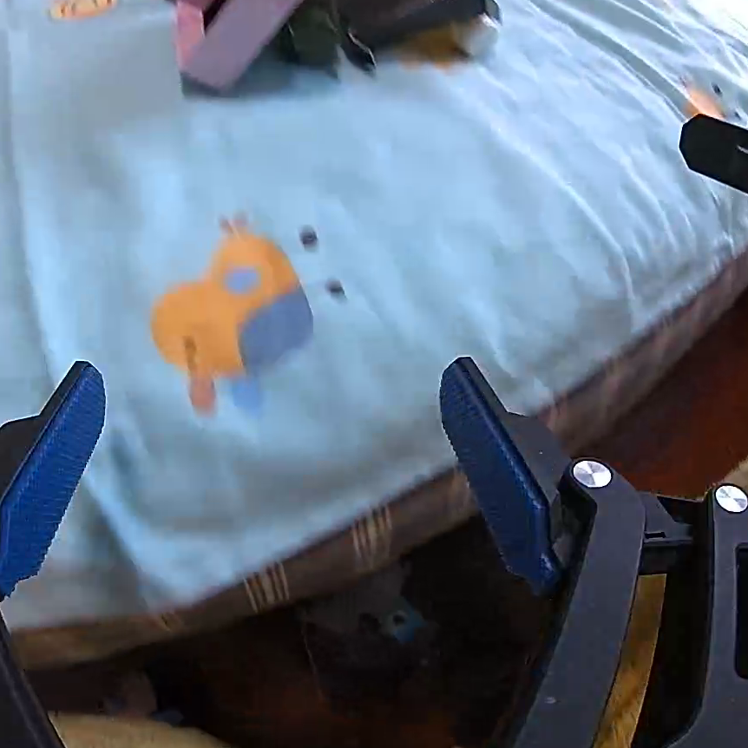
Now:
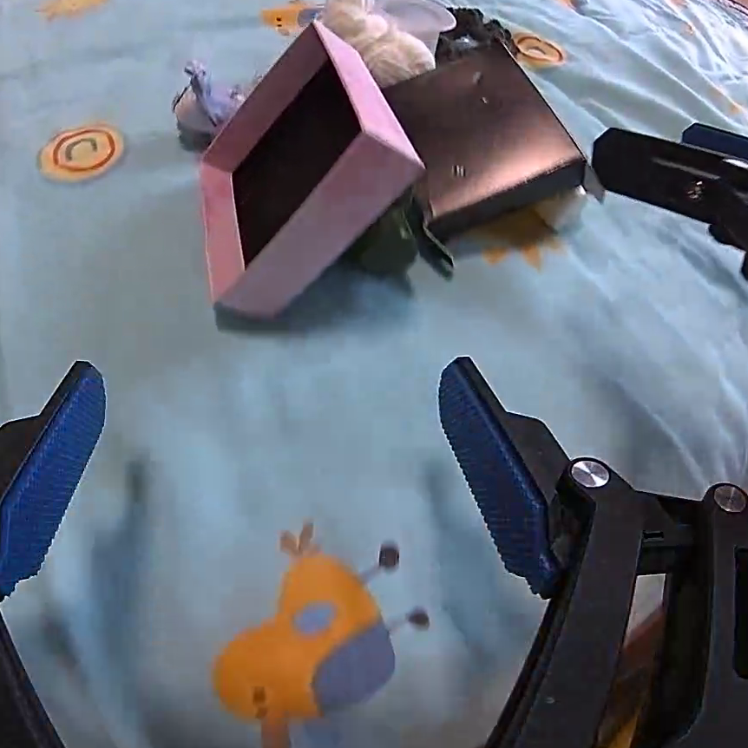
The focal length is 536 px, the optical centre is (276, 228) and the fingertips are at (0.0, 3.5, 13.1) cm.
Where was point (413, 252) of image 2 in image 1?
[338, 50]
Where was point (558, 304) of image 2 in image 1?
[465, 96]
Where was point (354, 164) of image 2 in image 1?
out of view
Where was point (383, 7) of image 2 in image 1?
out of view
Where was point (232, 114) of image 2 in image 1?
out of view
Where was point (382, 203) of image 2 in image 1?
out of view
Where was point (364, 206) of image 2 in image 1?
out of view
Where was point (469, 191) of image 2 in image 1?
[388, 13]
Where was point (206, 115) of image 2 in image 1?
out of view
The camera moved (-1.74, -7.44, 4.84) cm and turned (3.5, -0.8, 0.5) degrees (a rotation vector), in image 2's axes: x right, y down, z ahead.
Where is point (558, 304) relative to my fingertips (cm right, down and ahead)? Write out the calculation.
Same point in image 1: (465, 96)
Lens distortion: too large to triangulate
Depth ≈ 18.0 cm
Right of the camera ≈ 10.6 cm
Down from the camera ≈ 2.8 cm
From the fingertips = (right, down, depth) - fingertips = (10.6, 2.8, 18.0) - (0.0, 3.5, 13.1) = (10.6, -0.7, 4.9) cm
Is that point where the fingertips would close? no
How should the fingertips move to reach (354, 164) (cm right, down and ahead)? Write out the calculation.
Same point in image 1: out of view, so can't triangulate
Depth ≈ 13.6 cm
Right of the camera = (x - centre x) × depth / focal length = (354 - 276) × 13.6 / 536 = 2.0 cm
Down from the camera = (y - centre y) × depth / focal length = (164 - 228) × 13.6 / 536 = -1.6 cm
From the fingertips = (right, down, depth) - fingertips = (2.0, -1.6, 13.6) - (0.0, 3.5, 13.1) = (2.0, -5.1, 0.5) cm
Is that point where the fingertips would close? no
